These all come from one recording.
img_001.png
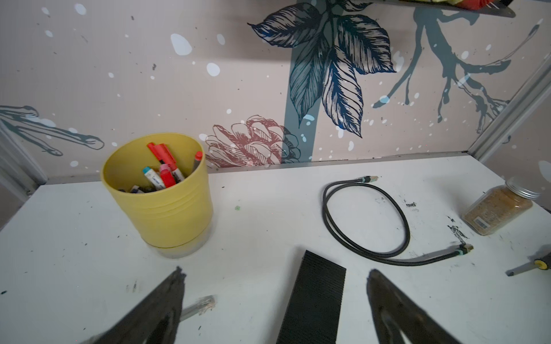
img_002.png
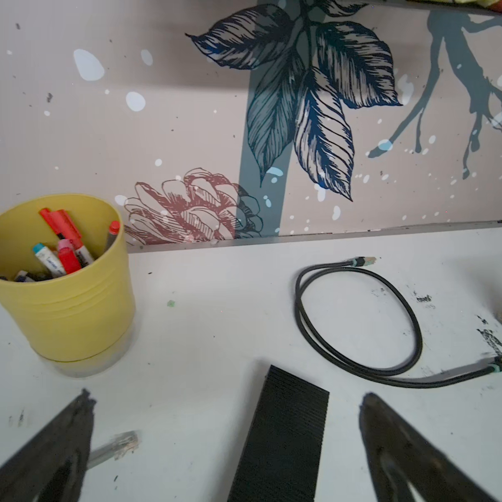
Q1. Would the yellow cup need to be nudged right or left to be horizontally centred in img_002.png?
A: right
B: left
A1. A

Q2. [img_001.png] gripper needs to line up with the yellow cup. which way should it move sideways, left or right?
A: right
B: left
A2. B

